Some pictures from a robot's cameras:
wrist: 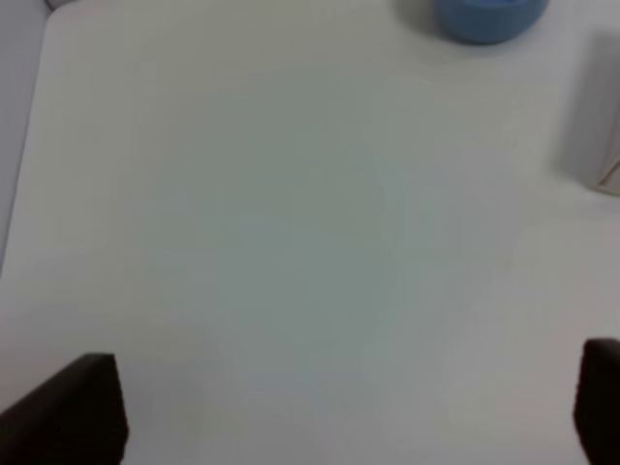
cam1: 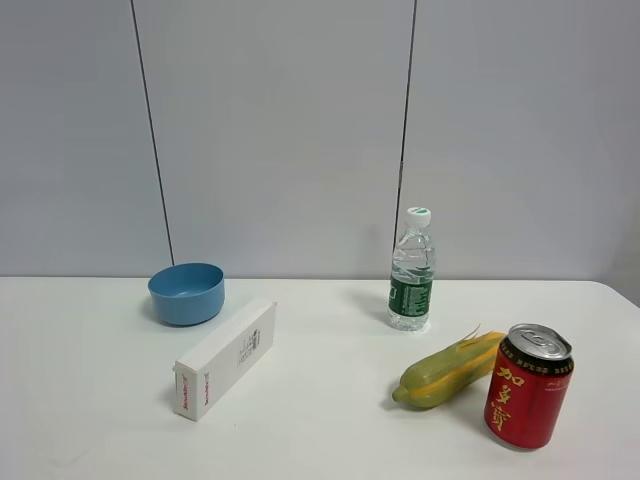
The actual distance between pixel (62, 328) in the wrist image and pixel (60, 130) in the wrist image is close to 0.217 meters.
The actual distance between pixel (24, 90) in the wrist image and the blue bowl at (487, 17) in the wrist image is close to 0.462 meters.
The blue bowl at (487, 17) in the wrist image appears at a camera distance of 0.503 meters.
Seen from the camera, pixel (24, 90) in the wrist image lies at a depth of 0.617 meters.
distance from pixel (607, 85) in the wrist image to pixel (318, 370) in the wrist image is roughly 0.344 meters
